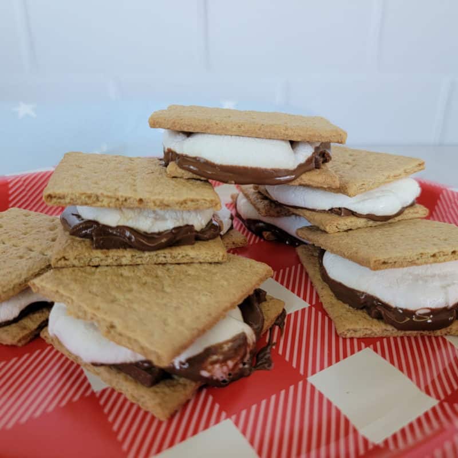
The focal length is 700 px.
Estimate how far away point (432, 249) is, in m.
0.258
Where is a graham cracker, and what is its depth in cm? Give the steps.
Location: (165, 389)
Opposite edges: (110, 385), (273, 323)
Size in the image = sqrt((273 - 110)**2 + (385 - 323)**2) = 174 px
True size ~ 5.8 cm
Depth = focal length * true size / size in the image = 700 * 5.8 / 174 = 23.3 cm
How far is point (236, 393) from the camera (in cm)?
23.5
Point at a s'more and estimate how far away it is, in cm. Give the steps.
Location: (163, 326)
Opposite edges: (50, 323), (281, 326)
Size in the image = sqrt((281 - 50)**2 + (326 - 323)**2) = 231 px
True size ~ 7.8 cm
Depth = focal length * true size / size in the image = 700 * 7.8 / 231 = 23.6 cm
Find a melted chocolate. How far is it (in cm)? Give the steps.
Location: (217, 354)
Opposite edges: (142, 383), (283, 326)
Size in the image = sqrt((283 - 142)**2 + (383 - 326)**2) = 152 px
True size ~ 5.0 cm
Depth = focal length * true size / size in the image = 700 * 5.0 / 152 = 23.0 cm
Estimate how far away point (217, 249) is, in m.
0.266
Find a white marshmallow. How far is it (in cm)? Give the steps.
Location: (239, 149)
Opposite edges: (162, 142), (309, 156)
Size in the image = sqrt((309 - 162)**2 + (156 - 142)**2) = 148 px
True size ~ 5.7 cm
Depth = focal length * true size / size in the image = 700 * 5.7 / 148 = 27.0 cm
